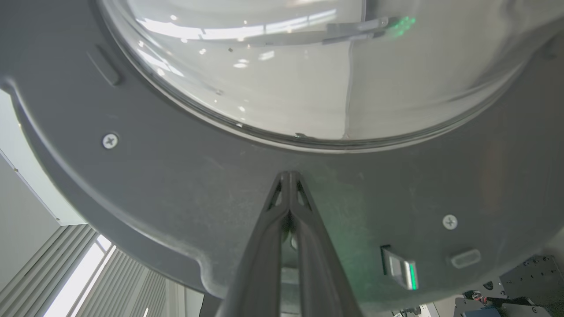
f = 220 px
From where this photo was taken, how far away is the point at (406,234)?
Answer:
112 mm
